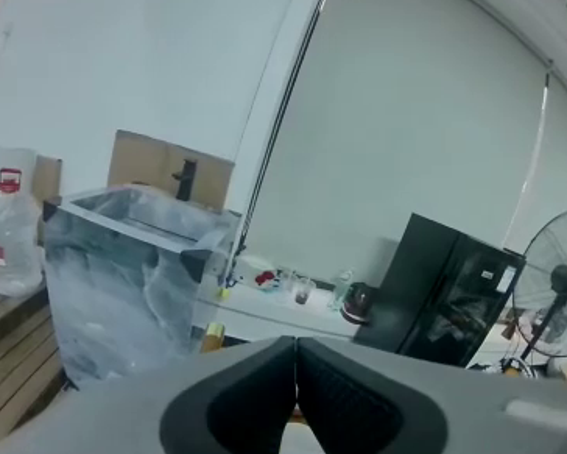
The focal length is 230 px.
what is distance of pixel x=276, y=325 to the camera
Around 122.9 centimeters.
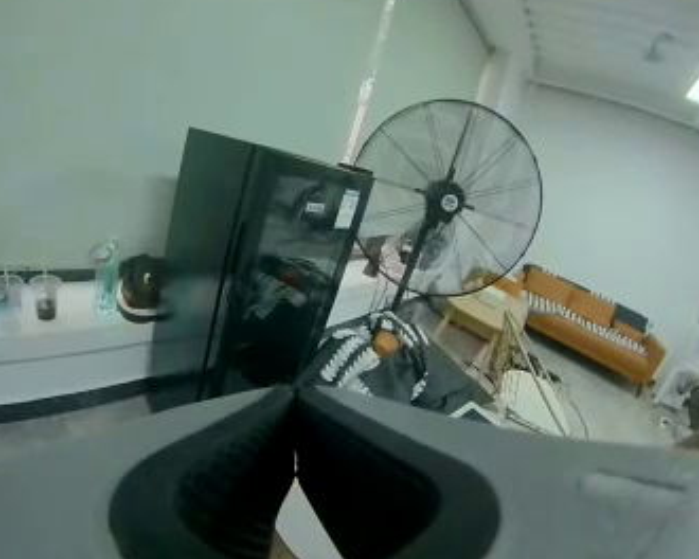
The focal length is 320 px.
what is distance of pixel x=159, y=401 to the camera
Around 102.3 centimeters.
